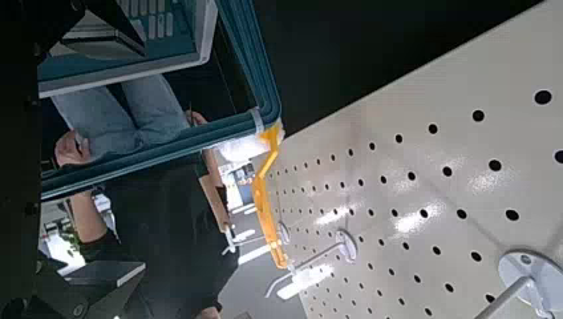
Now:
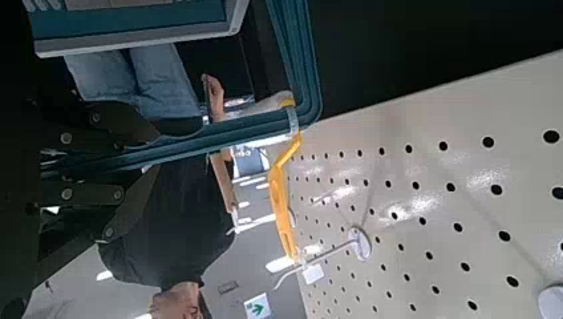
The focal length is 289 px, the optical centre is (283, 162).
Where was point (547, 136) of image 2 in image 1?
[476, 115]
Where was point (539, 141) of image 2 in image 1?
[470, 121]
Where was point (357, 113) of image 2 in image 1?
[326, 120]
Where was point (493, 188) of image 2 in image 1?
[444, 170]
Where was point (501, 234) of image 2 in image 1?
[458, 213]
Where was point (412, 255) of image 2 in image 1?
[392, 249]
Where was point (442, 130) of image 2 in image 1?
[396, 125]
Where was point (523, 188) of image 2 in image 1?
[467, 165]
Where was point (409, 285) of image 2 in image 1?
[395, 279]
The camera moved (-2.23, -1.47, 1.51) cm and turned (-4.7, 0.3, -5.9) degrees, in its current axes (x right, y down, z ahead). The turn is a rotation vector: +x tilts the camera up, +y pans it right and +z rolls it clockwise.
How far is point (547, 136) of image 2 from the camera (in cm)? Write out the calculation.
Same point in image 1: (476, 115)
Lens distortion: small
Without the rotation = (476, 115) rotated by (4.7, -0.3, 5.9) degrees = (482, 111)
Shift in x = 482 - 547 = -65 px
Pixels from centre = 482 - 283 = 199 px
Depth = (focal length · move right - pixels from centre · move ahead) / shift = (289 · (-2.23) - 199 · 1.51) / (-65) = (-644.47 - 300.49) / (-65) = -944.96 / (-65) = 14.5 cm
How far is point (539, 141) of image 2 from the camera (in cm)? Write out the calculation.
Same point in image 1: (470, 121)
Lens distortion: small
Without the rotation = (470, 121) rotated by (4.7, -0.3, 5.9) degrees = (475, 116)
Shift in x = 475 - 539 = -64 px
Pixels from centre = 475 - 283 = 192 px
Depth = (focal length · move right - pixels from centre · move ahead) / shift = (289 · (-2.23) - 192 · 1.51) / (-64) = (-644.47 - 289.92) / (-64) = -934.39 / (-64) = 14.6 cm
